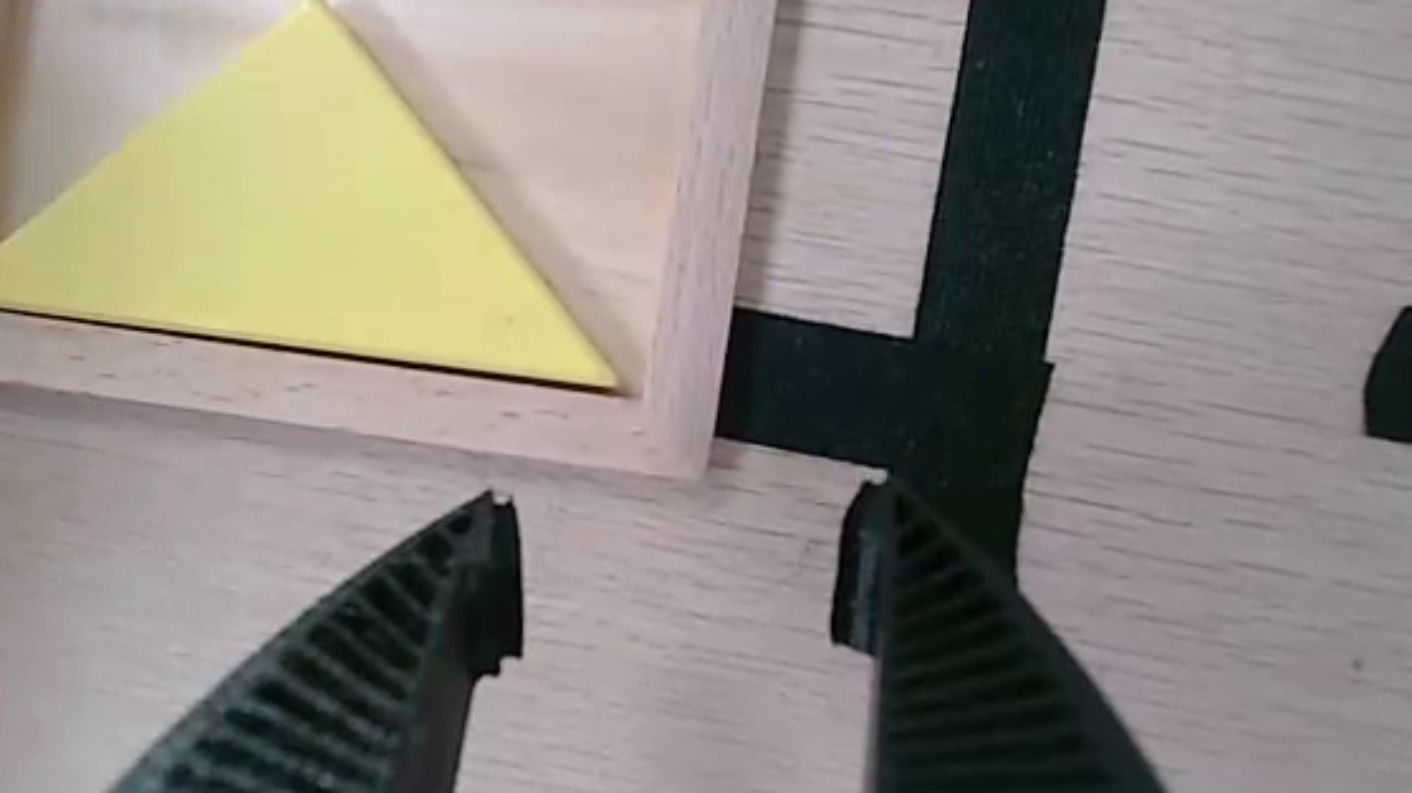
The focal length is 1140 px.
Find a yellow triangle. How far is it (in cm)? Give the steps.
Position in the image: (304, 218)
Edges: (282, 347), (329, 5)
Apparent size = √((329 - 282)² + (347 - 5)²) = 345 px
True size ≈ 4.8 cm
Depth = focal length · true size / apparent size = 1140 · 4.8 / 345 = 15.9 cm
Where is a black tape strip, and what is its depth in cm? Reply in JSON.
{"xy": [1034, 119], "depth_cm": 16.1}
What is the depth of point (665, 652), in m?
0.165
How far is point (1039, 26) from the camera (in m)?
0.161
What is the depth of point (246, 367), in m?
0.161
